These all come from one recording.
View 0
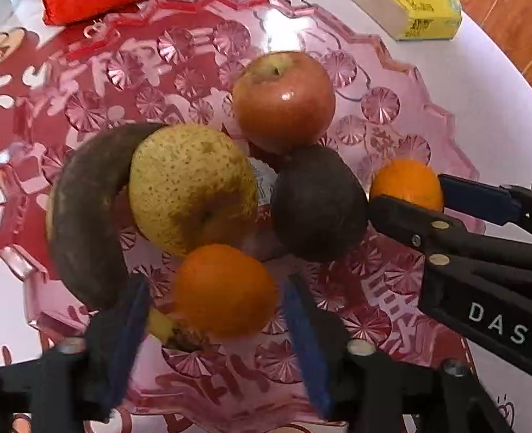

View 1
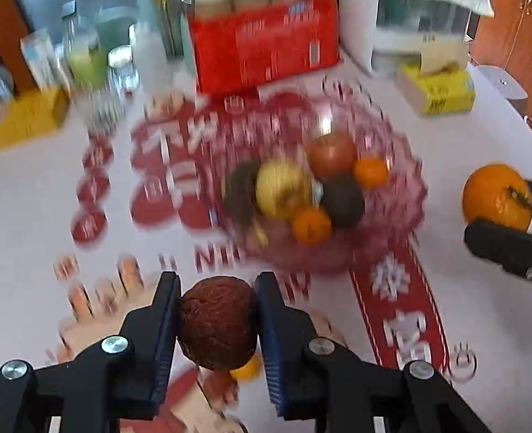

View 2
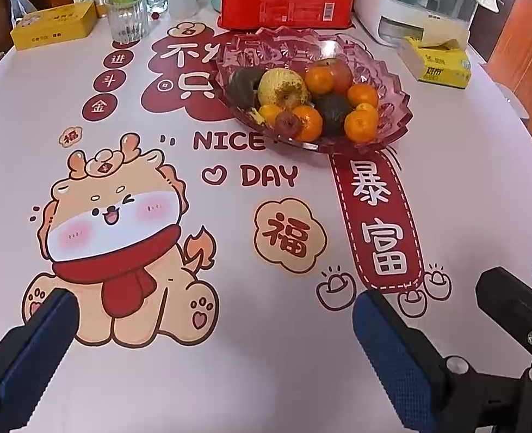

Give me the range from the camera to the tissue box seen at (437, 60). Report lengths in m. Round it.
0.54 m.
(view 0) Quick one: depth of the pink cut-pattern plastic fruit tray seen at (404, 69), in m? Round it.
It's 0.21 m away.
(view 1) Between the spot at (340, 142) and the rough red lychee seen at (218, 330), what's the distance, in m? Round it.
Straight line: 0.35 m.
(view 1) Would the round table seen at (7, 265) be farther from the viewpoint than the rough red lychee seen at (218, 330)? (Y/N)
Y
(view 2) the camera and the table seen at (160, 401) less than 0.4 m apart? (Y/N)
Y
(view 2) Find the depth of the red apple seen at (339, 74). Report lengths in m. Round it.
That's 0.44 m.
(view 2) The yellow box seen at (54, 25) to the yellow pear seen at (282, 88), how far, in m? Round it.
Best guess: 0.51 m.
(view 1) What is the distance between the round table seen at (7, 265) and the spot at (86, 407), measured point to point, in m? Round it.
That's roughly 0.47 m.
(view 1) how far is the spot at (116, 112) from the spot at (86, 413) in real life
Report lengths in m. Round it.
Roughly 0.58 m.
